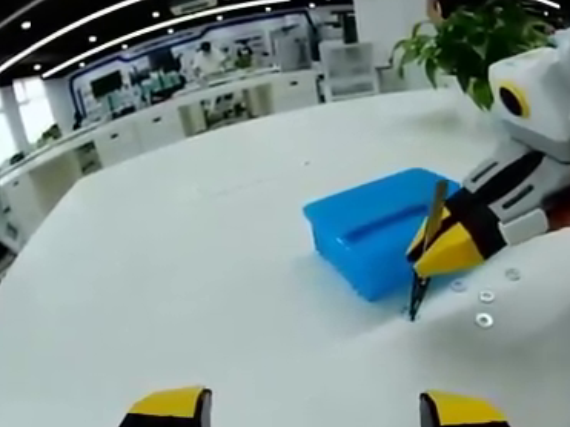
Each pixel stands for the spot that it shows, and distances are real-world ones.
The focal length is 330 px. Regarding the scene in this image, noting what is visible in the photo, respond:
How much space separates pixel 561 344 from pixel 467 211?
14.3 centimetres

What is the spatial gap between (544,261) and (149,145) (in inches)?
105.98

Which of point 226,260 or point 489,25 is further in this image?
point 489,25

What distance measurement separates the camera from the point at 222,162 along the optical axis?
2.377 ft

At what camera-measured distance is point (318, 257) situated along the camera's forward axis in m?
0.347

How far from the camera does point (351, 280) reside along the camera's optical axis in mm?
286

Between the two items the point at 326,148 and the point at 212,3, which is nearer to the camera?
the point at 326,148

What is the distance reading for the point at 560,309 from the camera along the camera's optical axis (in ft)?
0.661

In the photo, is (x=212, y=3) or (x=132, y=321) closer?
(x=132, y=321)

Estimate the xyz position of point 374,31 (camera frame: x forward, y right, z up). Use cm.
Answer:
(305.5, 91.0, 201.1)

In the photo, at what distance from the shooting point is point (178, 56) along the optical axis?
4914mm

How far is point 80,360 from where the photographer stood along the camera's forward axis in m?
0.268

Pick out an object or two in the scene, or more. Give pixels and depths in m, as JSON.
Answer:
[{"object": "container", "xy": [378, 226], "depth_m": 0.370}, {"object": "potted plant", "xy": [484, 37], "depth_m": 0.499}]

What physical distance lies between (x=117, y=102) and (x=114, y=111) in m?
0.159

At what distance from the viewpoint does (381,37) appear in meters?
2.972

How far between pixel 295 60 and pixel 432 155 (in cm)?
297.5

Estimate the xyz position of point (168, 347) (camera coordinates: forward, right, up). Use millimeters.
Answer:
(271, -112, -122)

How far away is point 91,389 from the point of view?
234 millimetres
